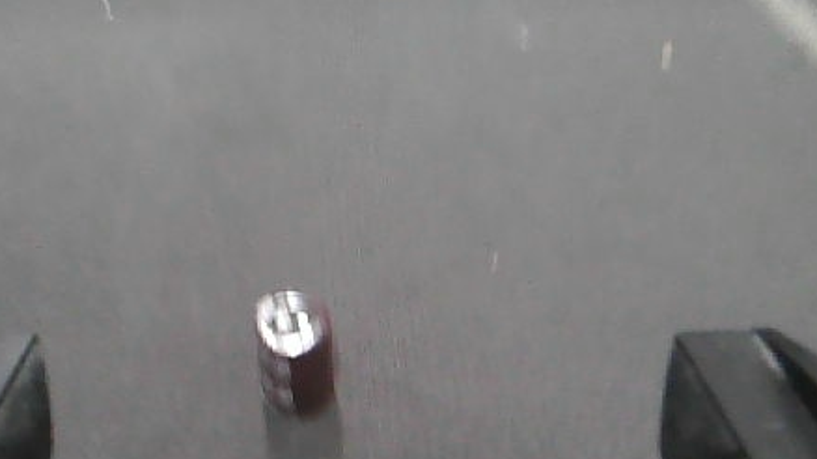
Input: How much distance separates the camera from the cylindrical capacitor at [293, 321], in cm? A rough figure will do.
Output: 36 centimeters or so.
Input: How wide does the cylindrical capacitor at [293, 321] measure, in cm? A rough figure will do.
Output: Probably around 3 centimeters.
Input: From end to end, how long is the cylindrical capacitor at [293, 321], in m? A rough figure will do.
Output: Looks like 0.05 meters.
